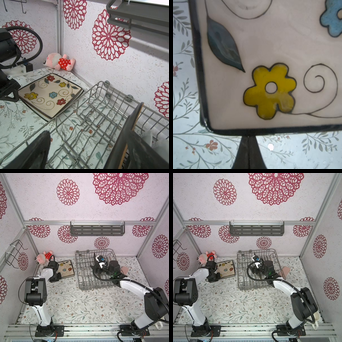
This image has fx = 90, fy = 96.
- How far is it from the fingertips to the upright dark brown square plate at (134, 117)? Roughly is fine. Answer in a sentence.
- Measured from the fingertips, the upright dark brown square plate at (134, 117) is 131mm away.
